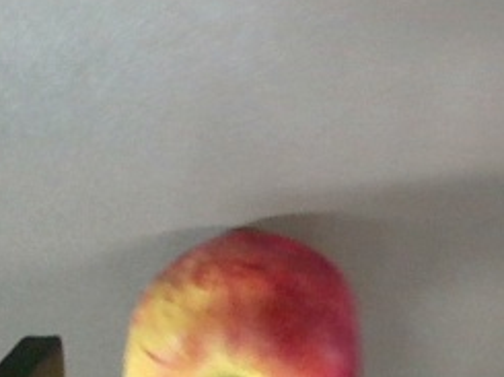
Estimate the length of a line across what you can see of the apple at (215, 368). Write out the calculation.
True size ≈ 6.2 cm
Endpoints: (124, 368), (356, 368)
Size in the image = 356 − 124 = 232 px
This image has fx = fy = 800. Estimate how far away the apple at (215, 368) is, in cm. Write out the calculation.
Distance = focal length × true size / size in the image = 800 × 6.2 / 232 = 21.4 cm
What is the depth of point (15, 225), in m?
0.269
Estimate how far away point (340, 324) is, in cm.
22.0
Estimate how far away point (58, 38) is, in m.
0.263
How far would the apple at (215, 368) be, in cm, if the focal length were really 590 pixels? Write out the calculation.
Distance = focal length × true size / size in the image = 590 × 6.2 / 232 = 15.8 cm
